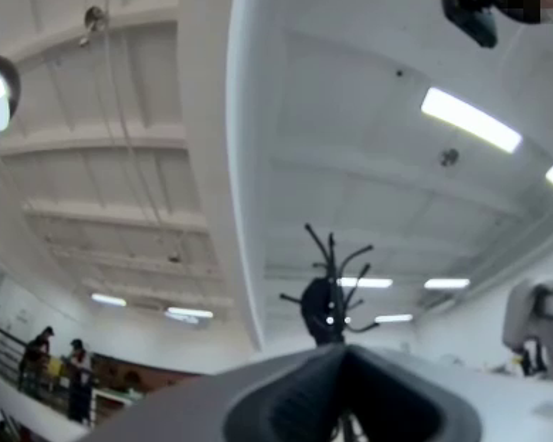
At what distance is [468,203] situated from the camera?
280.8 centimetres

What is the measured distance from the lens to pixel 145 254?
4.560 m

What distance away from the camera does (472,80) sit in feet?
4.655

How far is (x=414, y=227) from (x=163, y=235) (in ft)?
15.421

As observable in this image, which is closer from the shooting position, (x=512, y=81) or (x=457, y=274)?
(x=512, y=81)

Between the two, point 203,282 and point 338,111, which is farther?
point 203,282

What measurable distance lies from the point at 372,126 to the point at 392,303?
5385 millimetres

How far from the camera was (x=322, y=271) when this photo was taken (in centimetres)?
460.9

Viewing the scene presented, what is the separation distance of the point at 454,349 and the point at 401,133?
5.841m

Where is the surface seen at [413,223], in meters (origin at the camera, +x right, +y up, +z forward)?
(2.476, -0.003, 3.375)

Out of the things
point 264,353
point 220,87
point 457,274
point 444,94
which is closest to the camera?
point 220,87

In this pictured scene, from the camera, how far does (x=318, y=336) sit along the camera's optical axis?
64.5 centimetres

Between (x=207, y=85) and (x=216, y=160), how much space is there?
0.373 metres

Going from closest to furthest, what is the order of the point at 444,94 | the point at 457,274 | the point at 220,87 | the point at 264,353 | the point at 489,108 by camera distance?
the point at 220,87 → the point at 444,94 → the point at 489,108 → the point at 457,274 → the point at 264,353

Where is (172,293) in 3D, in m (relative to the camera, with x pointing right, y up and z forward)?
(-2.787, -1.820, 5.474)

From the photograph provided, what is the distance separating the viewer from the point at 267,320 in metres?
6.036

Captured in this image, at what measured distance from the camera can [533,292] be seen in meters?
0.109

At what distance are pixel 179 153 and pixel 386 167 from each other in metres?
2.872

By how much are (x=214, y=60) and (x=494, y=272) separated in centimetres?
597.9

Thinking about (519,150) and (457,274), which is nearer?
(519,150)

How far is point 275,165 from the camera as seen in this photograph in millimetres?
2948

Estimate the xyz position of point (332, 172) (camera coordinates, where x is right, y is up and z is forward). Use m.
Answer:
(0.755, 0.697, 2.899)

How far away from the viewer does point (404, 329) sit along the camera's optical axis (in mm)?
5473
